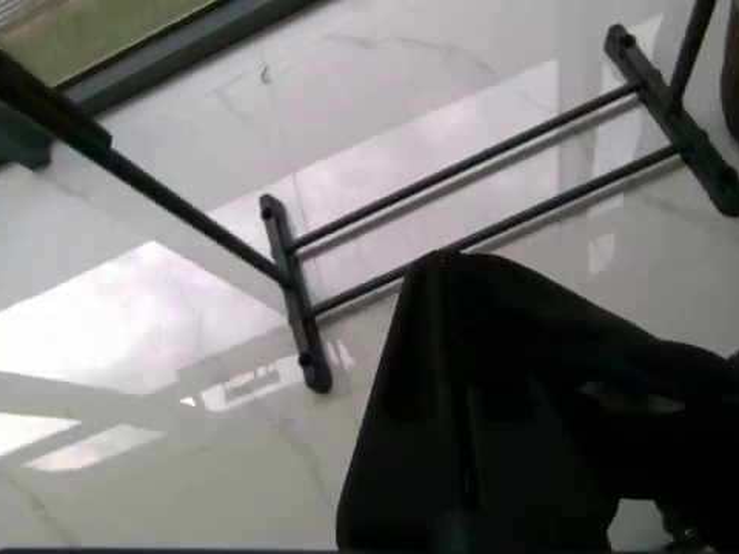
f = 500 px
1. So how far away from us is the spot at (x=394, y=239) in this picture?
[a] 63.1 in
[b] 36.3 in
b
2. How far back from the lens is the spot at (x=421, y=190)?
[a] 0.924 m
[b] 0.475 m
a
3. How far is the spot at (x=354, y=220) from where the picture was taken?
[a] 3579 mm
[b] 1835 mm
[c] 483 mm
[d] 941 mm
d
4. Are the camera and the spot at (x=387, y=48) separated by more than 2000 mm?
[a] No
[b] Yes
a
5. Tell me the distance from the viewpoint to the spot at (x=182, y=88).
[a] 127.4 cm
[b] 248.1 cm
a
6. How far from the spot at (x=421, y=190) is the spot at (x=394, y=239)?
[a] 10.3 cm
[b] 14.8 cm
a
